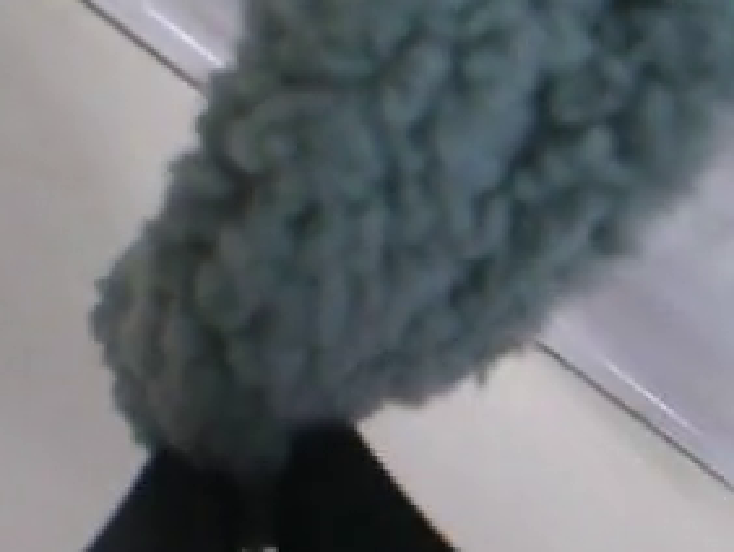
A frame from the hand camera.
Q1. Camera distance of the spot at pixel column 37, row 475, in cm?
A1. It's about 21.5 centimeters away.

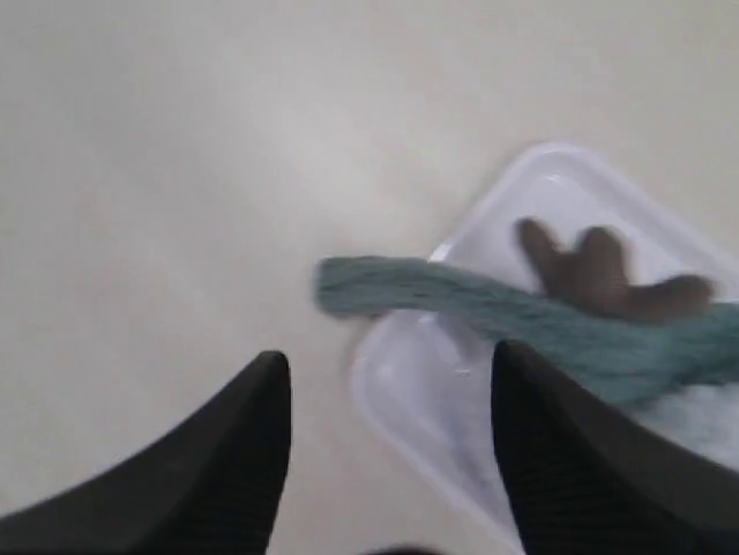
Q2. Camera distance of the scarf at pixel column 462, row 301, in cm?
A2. It's about 30.6 centimeters away.

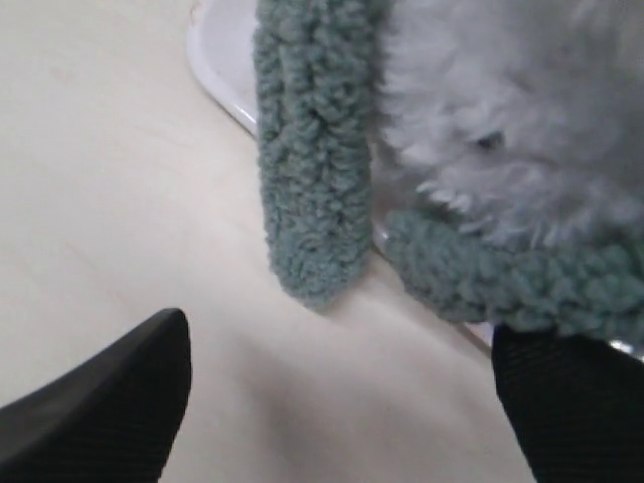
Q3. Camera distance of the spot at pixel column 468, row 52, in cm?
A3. It's about 8.8 centimeters away.

